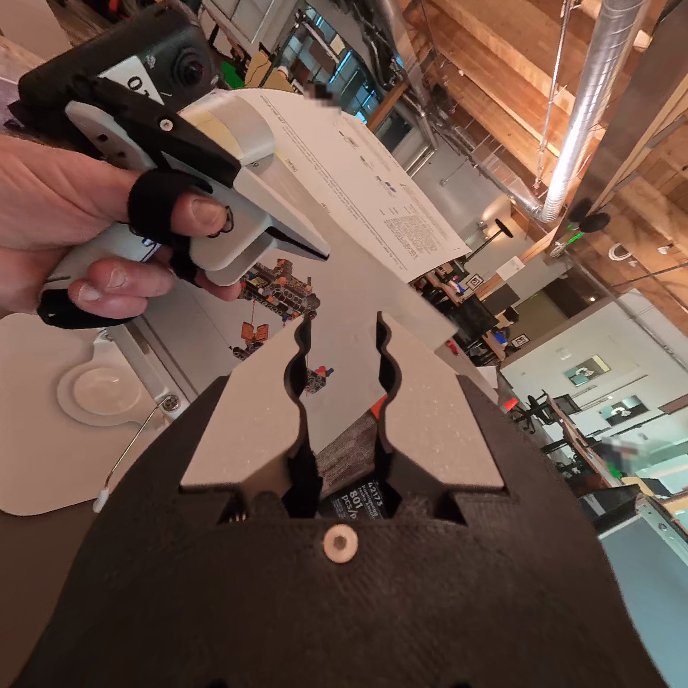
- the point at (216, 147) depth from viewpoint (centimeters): 15
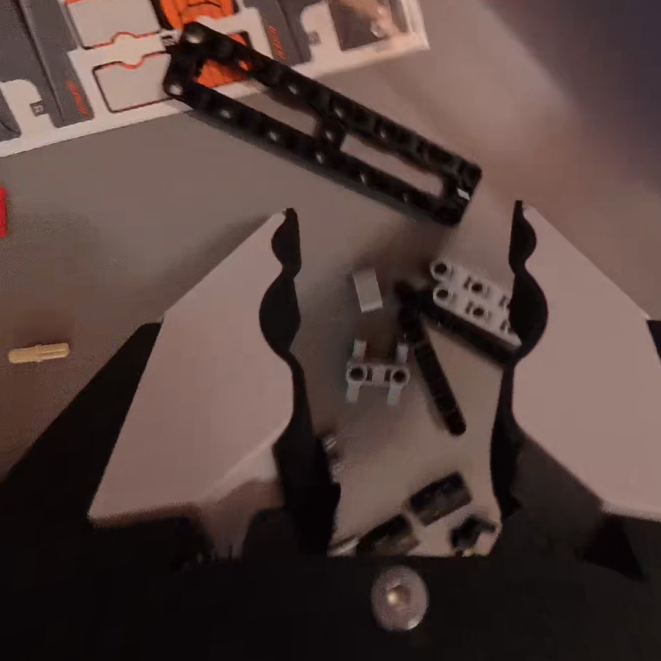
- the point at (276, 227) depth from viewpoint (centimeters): 12
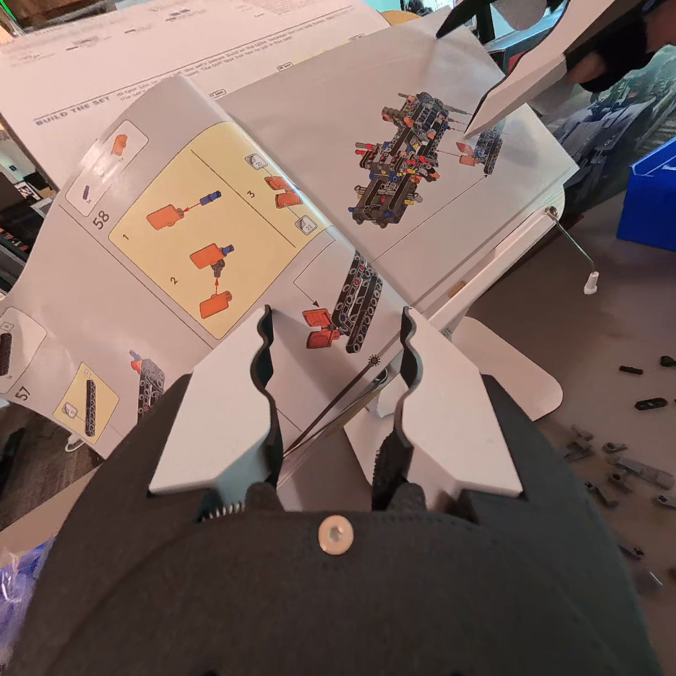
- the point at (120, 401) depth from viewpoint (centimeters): 16
